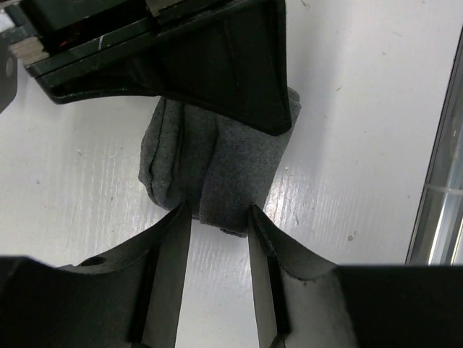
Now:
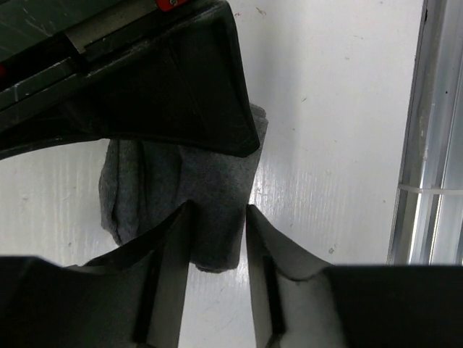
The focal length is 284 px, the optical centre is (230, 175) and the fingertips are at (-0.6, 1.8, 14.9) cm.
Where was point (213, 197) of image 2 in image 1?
[243, 166]
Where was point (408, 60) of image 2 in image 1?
[446, 60]
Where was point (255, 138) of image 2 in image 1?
[287, 118]
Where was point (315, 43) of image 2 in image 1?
[354, 37]
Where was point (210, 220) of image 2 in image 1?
[239, 186]
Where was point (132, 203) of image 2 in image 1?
[168, 161]
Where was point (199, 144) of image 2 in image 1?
[237, 117]
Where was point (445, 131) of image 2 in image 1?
out of view
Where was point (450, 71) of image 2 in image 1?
out of view
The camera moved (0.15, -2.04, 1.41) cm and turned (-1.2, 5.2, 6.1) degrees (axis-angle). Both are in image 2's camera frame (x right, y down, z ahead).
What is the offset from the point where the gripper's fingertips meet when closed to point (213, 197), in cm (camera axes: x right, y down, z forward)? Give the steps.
Match in image 1: (243, 166)
Lens distortion: small
Without the rotation = (243, 166) rotated by (1.2, -5.2, -6.1) degrees = (216, 160)
Disparity in y = 160 − 197 = -37 px
Pixels from centre = 160 − 175 = -15 px
Depth = (focal length × move down − pixels from centre × move ahead) ÷ disparity = (284 × (-2.04) − (-15) × 1.41) ÷ (-37) = (-579.36 − (-21.15)) ÷ (-37) = -558.21 ÷ (-37) = 15.1 cm
Right of the camera = (x − centre x) × depth ÷ focal length = (213 − 230) × 15.1 ÷ 284 = -0.9 cm
Down from the camera = (y − centre y) × depth ÷ focal length = (197 − 175) × 15.1 ÷ 284 = 1.2 cm
Offset = (right, down, depth) − fingertips = (-0.9, 1.2, 15.1) − (-0.6, 1.8, 14.9) = (-0.3, -0.6, 0.2) cm
Between the fingers? maybe
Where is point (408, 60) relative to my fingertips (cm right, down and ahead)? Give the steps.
Match in image 1: (446, 60)
Lens distortion: small
Without the rotation = (446, 60) rotated by (1.2, -5.2, -6.1) degrees = (397, 40)
Disparity in y = 40 − 60 = -20 px
Pixels from centre = 40 − 175 = -135 px
Depth = (focal length × move down − pixels from centre × move ahead) ÷ disparity = (284 × (-2.04) − (-135) × 1.41) ÷ (-20) = (-579.36 − (-190.35)) ÷ (-20) = -389.01 ÷ (-20) = 19.5 cm
Right of the camera ≈ 12.4 cm
Down from the camera ≈ -8.0 cm
Offset = (right, down, depth) − fingertips = (12.4, -8.0, 19.5) − (-0.6, 1.8, 14.9) = (13.0, -9.8, 4.6) cm
Between the fingers? no
